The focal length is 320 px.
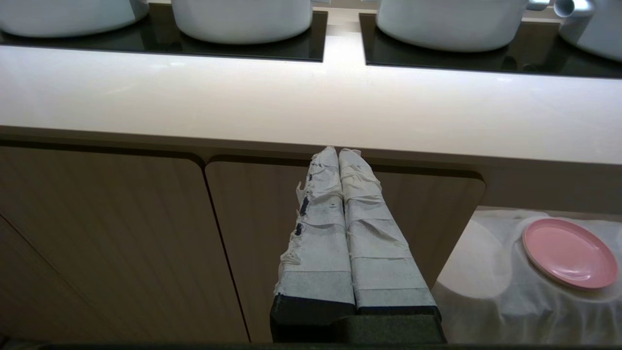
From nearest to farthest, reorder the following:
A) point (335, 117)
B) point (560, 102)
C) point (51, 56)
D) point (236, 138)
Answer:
1. point (236, 138)
2. point (335, 117)
3. point (560, 102)
4. point (51, 56)

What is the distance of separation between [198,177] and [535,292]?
31.14 inches

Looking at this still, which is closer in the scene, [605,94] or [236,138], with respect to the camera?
[236,138]

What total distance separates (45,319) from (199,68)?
33.16 inches

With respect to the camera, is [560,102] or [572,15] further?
[572,15]

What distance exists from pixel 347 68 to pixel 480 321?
65.2 centimetres

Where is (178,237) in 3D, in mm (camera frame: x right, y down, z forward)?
(-230, 106, 552)

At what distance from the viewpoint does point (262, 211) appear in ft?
1.613

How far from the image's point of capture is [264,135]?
417 millimetres

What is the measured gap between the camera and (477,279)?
74.2 cm

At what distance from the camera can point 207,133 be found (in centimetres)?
41.5

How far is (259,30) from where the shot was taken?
0.618 meters

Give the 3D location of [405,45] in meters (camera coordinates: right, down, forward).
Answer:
(0.204, -0.281, 0.677)

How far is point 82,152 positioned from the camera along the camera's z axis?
17.13 inches

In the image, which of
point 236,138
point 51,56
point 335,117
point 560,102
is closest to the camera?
point 236,138

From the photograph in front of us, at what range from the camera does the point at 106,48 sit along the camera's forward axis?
624 mm

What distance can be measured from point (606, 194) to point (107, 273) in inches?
34.61

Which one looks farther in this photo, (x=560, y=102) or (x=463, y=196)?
(x=560, y=102)

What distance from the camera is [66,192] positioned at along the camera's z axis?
49.1cm

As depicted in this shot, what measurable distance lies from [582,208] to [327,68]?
1.495ft

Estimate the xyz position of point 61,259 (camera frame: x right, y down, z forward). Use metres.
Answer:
(-0.497, 0.166, 0.633)

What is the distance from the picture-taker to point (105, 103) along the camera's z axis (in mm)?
467

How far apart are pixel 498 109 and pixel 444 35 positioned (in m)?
0.227
